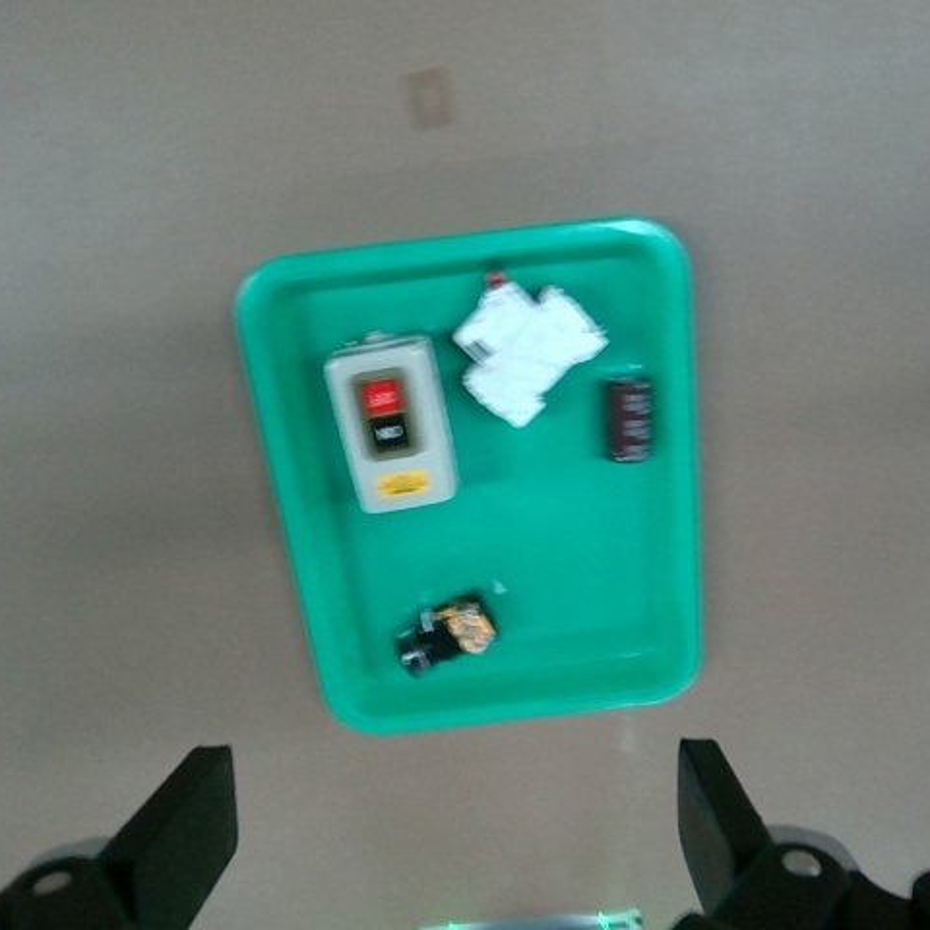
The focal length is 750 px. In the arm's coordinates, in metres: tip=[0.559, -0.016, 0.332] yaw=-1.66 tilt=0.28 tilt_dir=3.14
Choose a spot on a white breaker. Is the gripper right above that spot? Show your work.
White breaker: pixel (529, 353)
Where the gripper would land: (477, 396)
Offset right in the image ≈ 0.031 m
Offset up in the image ≈ 0.025 m
Image right, in the arm's axes = (cos(yaw), sin(yaw)) = (cos(-1.66), sin(-1.66)) = (-0.089, -0.996)
Image up, in the arm's axes = (-sin(yaw), cos(yaw)) = (0.996, -0.089)
Move = offset right × image right + offset up × image up = 0.031 × (-0.089, -0.996) + 0.025 × (0.996, -0.089) = (0.022, -0.033) m
Goal = tip + move = (0.559, -0.016) + (0.022, -0.033) = (0.581, -0.049) m
Length of the move = √(0.022² + (-0.033)²) = 0.040 m
Lined up (within 0.02 m)? 0.040 ≥ 0.02, so no
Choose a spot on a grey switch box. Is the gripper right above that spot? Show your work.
Grey switch box: pixel (392, 425)
Where the gripper would land: (477, 396)
Offset right in the image ≈ -0.049 m
Offset up in the image ≈ -0.011 m
Image right, in the arm's axes = (cos(yaw), sin(yaw)) = (cos(-1.66), sin(-1.66)) = (-0.089, -0.996)
Image up, in the arm's axes = (-sin(yaw), cos(yaw)) = (0.996, -0.089)
Move = offset right × image right + offset up × image up = -0.049 × (-0.089, -0.996) + (-0.011) × (0.996, -0.089) = (-0.007, 0.050) m
Goal = tip + move = (0.559, -0.016) + (-0.007, 0.050) = (0.552, 0.034) m
Length of the move = √((-0.007)² + 0.050²) = 0.050 m
Lined up (within 0.02 m)? 0.050 ≥ 0.02, so no
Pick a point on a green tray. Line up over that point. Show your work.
Green tray: pixel (657, 640)
Where the gripper would land: (477, 396)
Offset right in the image ≈ 0.125 m
Offset up in the image ≈ -0.192 m
Image right, in the arm's axes = (cos(yaw), sin(yaw)) = (cos(-1.66), sin(-1.66)) = (-0.089, -0.996)
Image up, in the arm's axes = (-sin(yaw), cos(yaw)) = (0.996, -0.089)
Move = offset right × image right + offset up × image up = 0.125 × (-0.089, -0.996) + (-0.192) × (0.996, -0.089) = (-0.202, -0.107) m
Goal = tip + move = (0.559, -0.016) + (-0.202, -0.107) = (0.357, -0.123) m
Length of the move = √((-0.202)² + (-0.107)²) = 0.229 m
Already lined up (within 0.02 m)? 0.229 ≥ 0.02, so no
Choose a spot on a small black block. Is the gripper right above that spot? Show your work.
Small black block: pixel (628, 419)
Where the gripper would land: (477, 396)
Offset right in the image ≈ 0.092 m
Offset up in the image ≈ -0.019 m
Image right, in the arm's axes = (cos(yaw), sin(yaw)) = (cos(-1.66), sin(-1.66)) = (-0.089, -0.996)
Image up, in the arm's axes = (-sin(yaw), cos(yaw)) = (0.996, -0.089)
Move = offset right × image right + offset up × image up = 0.092 × (-0.089, -0.996) + (-0.019) × (0.996, -0.089) = (-0.027, -0.090) m
Goal = tip + move = (0.559, -0.016) + (-0.027, -0.090) = (0.532, -0.106) m
Length of the move = √((-0.027)² + (-0.090)²) = 0.094 m
Lined up (within 0.02 m)? 0.094 ≥ 0.02, so no
